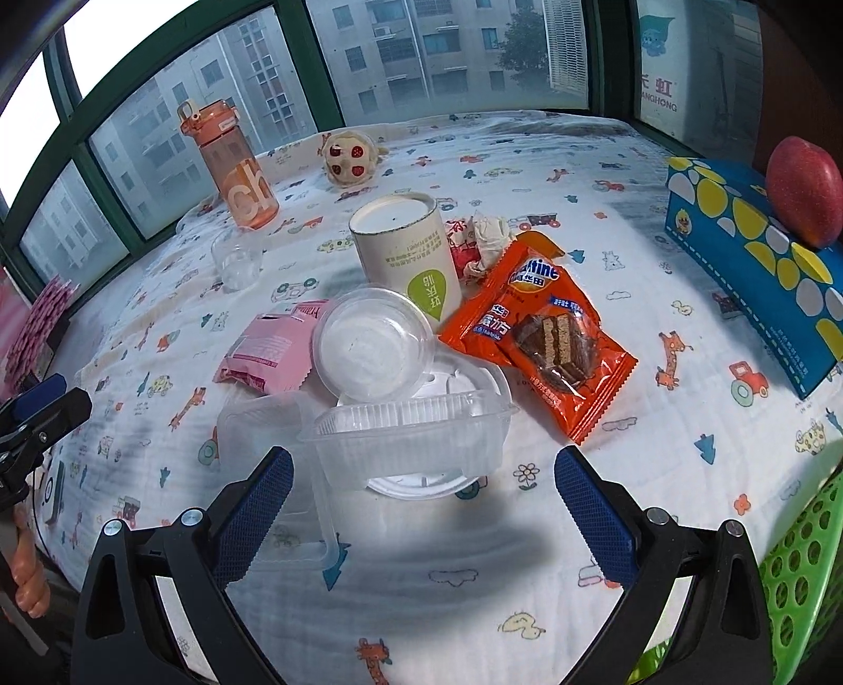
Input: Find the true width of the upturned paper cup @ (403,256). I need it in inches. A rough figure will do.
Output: Maybe 2 in.
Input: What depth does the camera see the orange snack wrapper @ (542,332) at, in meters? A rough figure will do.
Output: Roughly 0.16 m from the viewpoint.
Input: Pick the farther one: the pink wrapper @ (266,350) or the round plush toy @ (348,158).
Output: The round plush toy is further away.
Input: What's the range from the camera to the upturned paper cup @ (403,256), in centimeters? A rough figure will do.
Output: Roughly 17 cm from the viewpoint.
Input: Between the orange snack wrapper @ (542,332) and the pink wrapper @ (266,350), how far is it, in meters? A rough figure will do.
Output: It comes to 0.17 m.
